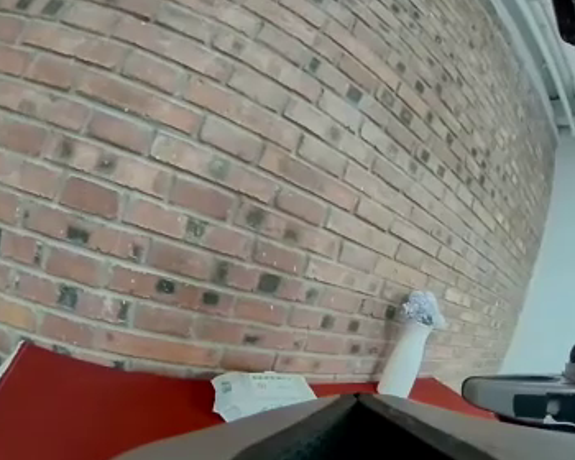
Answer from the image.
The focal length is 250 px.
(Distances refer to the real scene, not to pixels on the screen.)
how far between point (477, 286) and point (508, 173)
Roughly 565 millimetres in a straight line.
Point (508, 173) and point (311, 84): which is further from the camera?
Probably point (508, 173).
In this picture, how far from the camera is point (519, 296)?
1043 millimetres or so.
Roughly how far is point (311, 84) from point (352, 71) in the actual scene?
122 millimetres or so.
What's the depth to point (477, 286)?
Somewhere near 820 millimetres.
